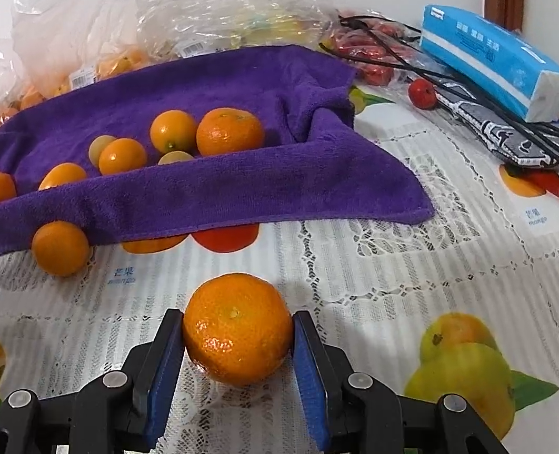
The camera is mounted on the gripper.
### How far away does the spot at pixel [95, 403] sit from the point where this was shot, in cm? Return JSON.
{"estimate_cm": 5.7}

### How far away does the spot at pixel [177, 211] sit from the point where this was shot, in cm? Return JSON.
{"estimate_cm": 16.5}

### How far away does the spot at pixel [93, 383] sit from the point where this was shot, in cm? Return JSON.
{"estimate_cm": 6.3}

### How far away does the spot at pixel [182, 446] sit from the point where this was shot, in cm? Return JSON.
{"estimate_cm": 9.5}

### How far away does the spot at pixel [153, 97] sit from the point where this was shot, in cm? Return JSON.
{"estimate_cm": 30.0}

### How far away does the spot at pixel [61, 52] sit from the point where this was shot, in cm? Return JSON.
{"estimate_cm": 29.5}

